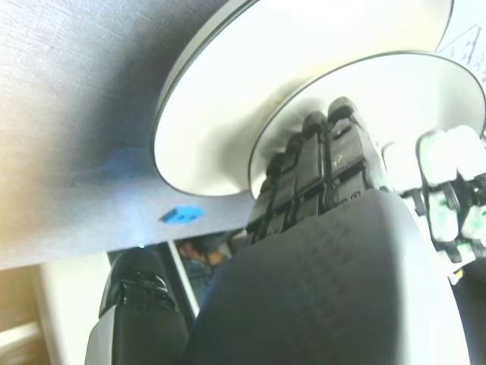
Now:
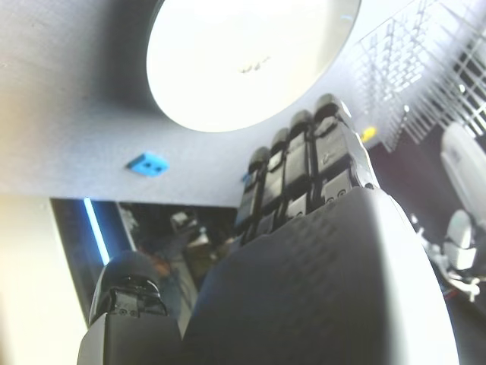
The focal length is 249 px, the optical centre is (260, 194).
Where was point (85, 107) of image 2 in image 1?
[104, 190]
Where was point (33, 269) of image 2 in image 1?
[87, 297]
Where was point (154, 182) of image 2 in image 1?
[190, 225]
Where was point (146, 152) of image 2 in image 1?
[178, 206]
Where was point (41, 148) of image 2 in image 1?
[68, 228]
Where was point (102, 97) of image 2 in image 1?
[120, 179]
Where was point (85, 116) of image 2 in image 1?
[106, 196]
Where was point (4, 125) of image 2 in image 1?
[23, 221]
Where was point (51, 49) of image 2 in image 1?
[49, 156]
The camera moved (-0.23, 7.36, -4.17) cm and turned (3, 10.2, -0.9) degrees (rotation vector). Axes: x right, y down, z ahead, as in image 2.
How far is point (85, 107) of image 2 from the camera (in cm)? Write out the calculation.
In image 1: (104, 190)
Lens distortion: small
Without the rotation = (104, 190) rotated by (-3, -10.2, 0.9) degrees = (34, 200)
Parallax in y = 200 - 107 = 93 px
Pixels from centre = 200 - 194 = 6 px
Depth = (focal length × move down - pixels from centre × move ahead) / parallax = (249 × 7.36 - 6 × (-4.17)) / 93 = (1832.64 - (-25.02)) / 93 = 1857.66 / 93 = 20.0 cm
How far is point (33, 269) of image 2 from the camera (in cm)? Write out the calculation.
In image 1: (87, 297)
Lens distortion: small
Without the rotation = (87, 297) rotated by (-3, -10.2, 0.9) degrees = (3, 328)
Parallax in y = 328 - 269 = 59 px
Pixels from centre = 328 - 194 = 134 px
Depth = (focal length × move down - pixels from centre × move ahead) / parallax = (249 × 7.36 - 134 × (-4.17)) / 59 = (1832.64 - (-558.78)) / 59 = 2391.42 / 59 = 40.5 cm
